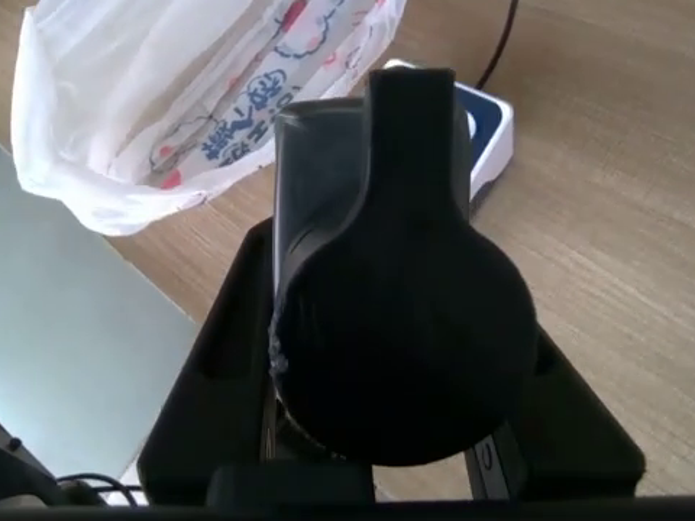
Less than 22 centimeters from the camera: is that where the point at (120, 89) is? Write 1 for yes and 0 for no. 0
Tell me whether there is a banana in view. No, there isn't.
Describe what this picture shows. A black gripper holds a dark object with a rounded end above a wood-grain surface, with a printed white plastic bag and a white and blue device nearby.
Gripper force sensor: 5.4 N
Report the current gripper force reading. The gripper force sensor reads 5.4 N.
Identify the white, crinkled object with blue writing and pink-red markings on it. It is a plastic bag.
